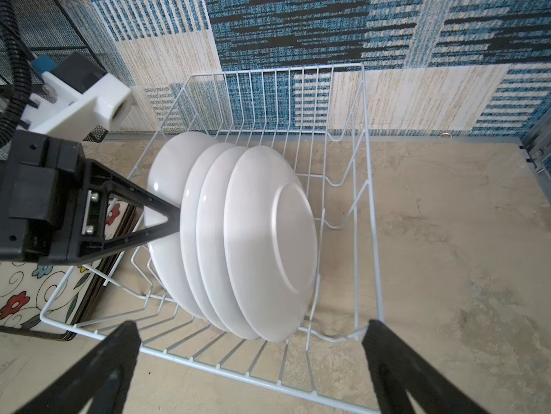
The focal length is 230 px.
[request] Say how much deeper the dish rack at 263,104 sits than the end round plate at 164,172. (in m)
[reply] The dish rack at 263,104 sits 0.297 m further back.
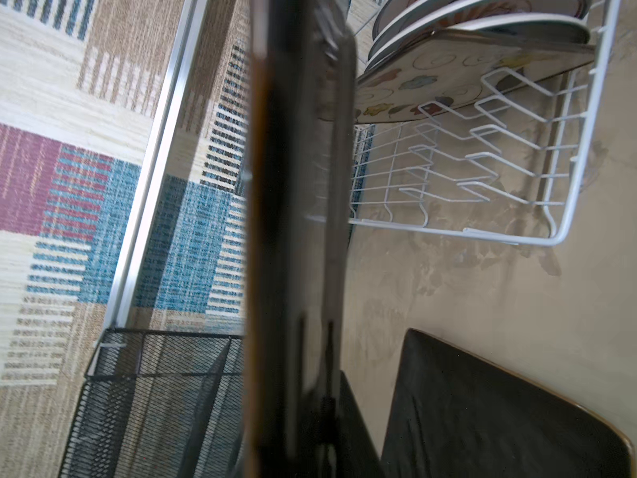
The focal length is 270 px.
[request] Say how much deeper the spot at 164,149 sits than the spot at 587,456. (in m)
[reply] The spot at 164,149 sits 0.185 m further back.
